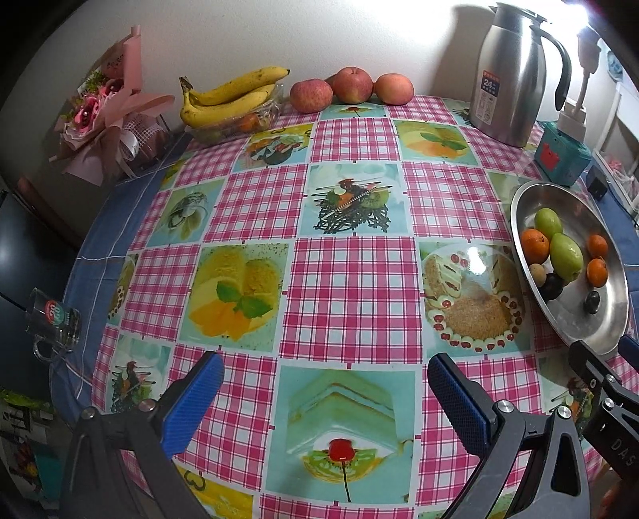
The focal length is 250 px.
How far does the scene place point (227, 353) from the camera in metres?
0.213

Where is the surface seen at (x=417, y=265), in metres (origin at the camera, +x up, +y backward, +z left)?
(0.015, -0.224, -0.090)

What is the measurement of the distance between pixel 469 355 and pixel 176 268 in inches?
13.22

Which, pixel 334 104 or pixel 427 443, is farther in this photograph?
pixel 334 104

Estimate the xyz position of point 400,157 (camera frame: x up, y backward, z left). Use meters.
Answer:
(0.166, -0.289, -0.103)

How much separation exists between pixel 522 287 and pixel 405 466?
0.204m

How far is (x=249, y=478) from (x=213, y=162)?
0.436 meters

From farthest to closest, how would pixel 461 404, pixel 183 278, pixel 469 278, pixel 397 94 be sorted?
pixel 397 94
pixel 183 278
pixel 469 278
pixel 461 404

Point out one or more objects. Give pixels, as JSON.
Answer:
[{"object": "pink bouquet", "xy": [104, 115]}, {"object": "steel thermos jug", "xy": [509, 75]}, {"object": "steel bowl", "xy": [531, 200]}, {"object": "glass mug", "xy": [51, 323]}]

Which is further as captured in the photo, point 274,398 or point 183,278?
point 183,278

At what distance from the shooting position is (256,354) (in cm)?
20.9

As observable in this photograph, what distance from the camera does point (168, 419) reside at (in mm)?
57

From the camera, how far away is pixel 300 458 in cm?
15.9

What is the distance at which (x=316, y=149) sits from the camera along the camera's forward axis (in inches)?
12.51

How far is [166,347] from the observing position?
8.89 inches

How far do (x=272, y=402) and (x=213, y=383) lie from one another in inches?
4.36

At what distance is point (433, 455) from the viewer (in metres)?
0.143

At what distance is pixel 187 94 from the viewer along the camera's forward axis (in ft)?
1.031
